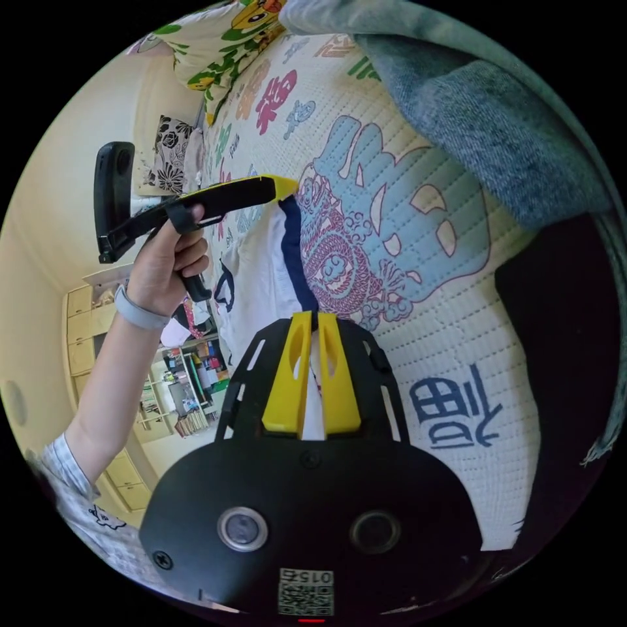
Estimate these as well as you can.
depth of the spot at (168, 398)
=> Around 2164 millimetres.
How far is the spot at (236, 345) from where the picture was taken?
=> Somewhere near 488 millimetres.
Measure the spot at (326, 201) to the spot at (255, 247), straight line.
=> Around 154 millimetres.
i need the depth for the spot at (255, 247)
=> Roughly 251 millimetres.
How far is the spot at (326, 201) from where the picture was taken?
=> 133 millimetres.
Is the spot at (251, 183) farther from the camera than the spot at (475, 363)?
=> Yes
Does the gap between the lens and the spot at (337, 270) exceed 70 millimetres?
=> Yes
